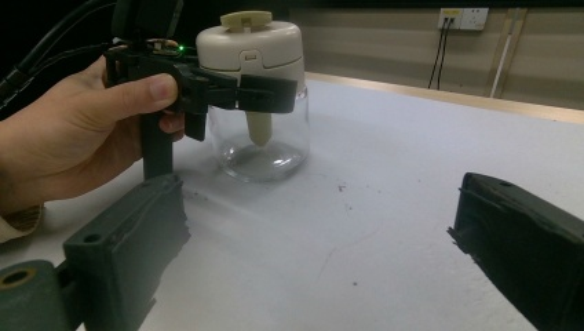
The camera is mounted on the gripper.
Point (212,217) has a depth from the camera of 219mm.
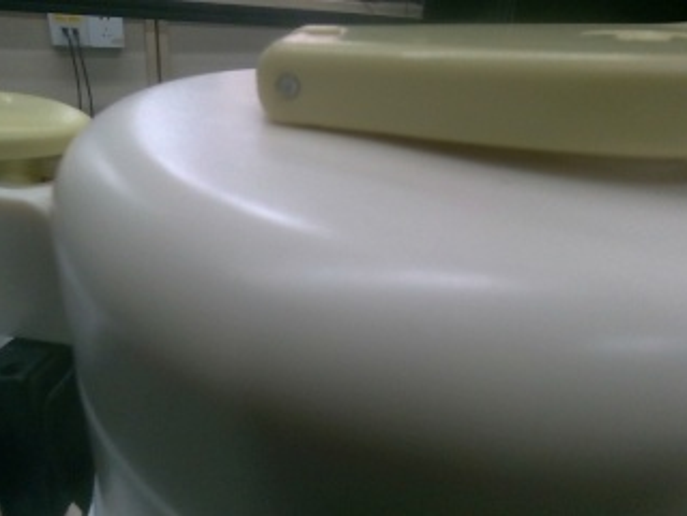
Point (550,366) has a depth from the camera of 44mm.
